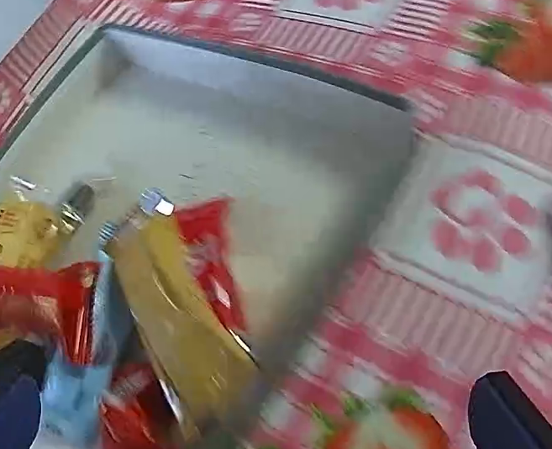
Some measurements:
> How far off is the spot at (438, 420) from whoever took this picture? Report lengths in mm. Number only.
172
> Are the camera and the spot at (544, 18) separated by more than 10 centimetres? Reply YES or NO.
YES
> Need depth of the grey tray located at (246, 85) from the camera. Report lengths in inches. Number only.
10.0
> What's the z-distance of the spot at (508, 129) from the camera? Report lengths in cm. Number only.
21.5
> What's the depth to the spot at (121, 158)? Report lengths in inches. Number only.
10.7
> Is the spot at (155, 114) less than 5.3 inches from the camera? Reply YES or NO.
NO
